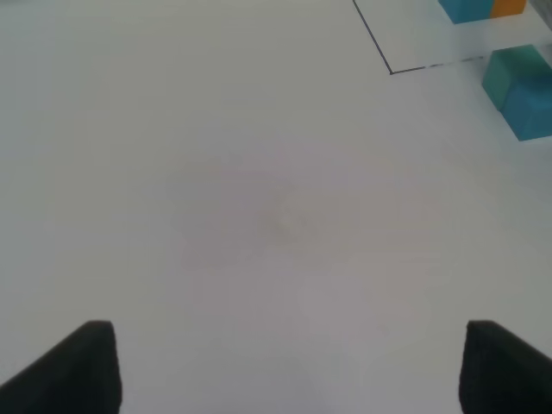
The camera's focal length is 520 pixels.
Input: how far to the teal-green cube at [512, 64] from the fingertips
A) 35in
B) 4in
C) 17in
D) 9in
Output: C)
